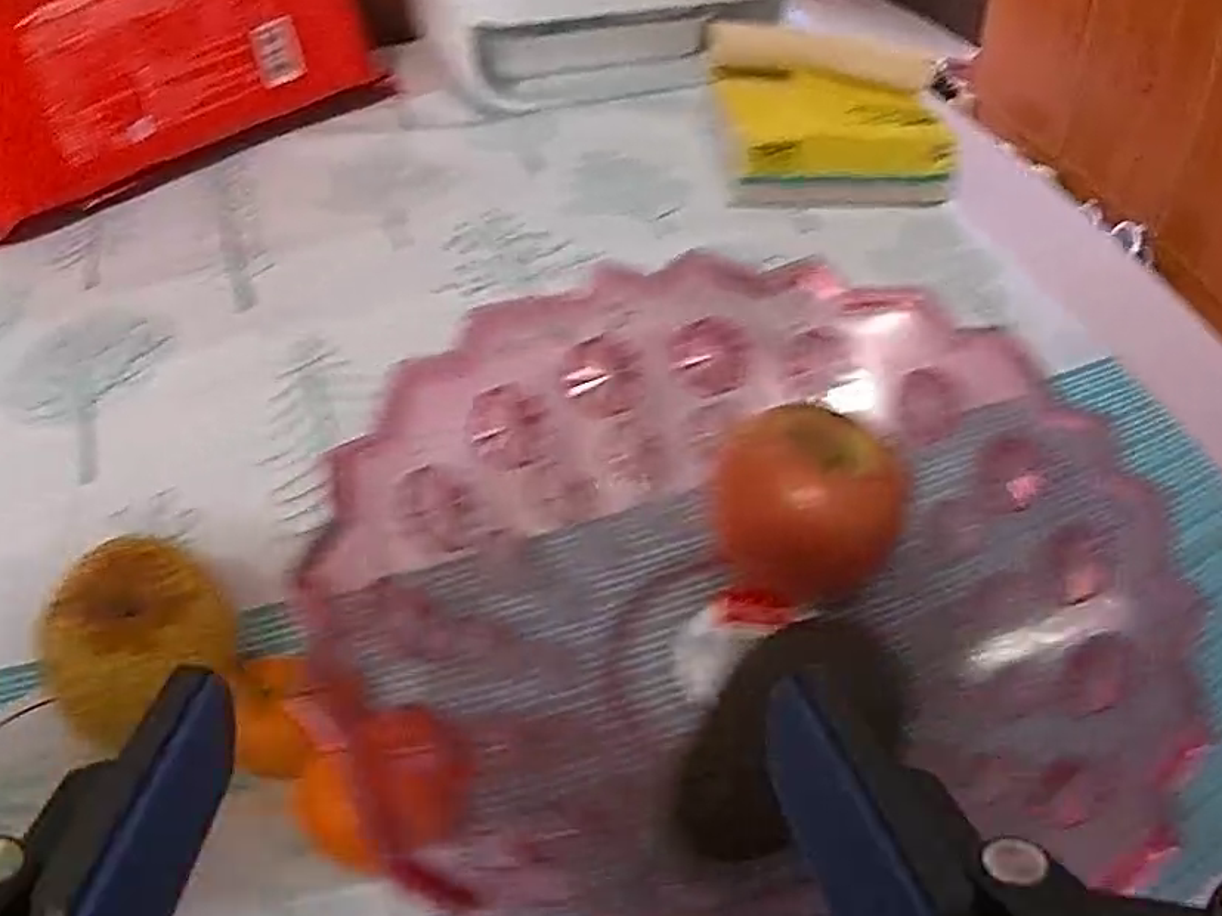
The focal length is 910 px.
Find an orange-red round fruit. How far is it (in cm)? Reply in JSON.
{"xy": [804, 483], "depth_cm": 27.1}
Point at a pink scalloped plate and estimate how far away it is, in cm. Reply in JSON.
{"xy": [509, 571], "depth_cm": 30.1}
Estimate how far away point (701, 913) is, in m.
0.208
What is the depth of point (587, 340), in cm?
33.3
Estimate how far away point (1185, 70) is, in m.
1.337
